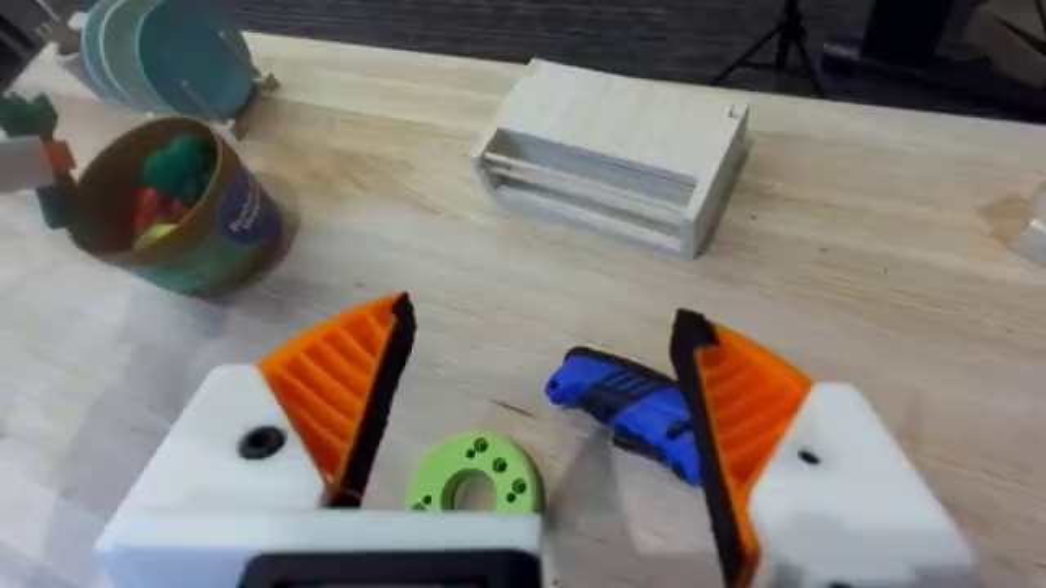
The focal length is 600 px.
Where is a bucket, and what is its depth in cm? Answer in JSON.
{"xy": [201, 260], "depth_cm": 47.5}
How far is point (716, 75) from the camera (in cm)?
164.5
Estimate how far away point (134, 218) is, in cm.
52.7
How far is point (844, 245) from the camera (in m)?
0.422
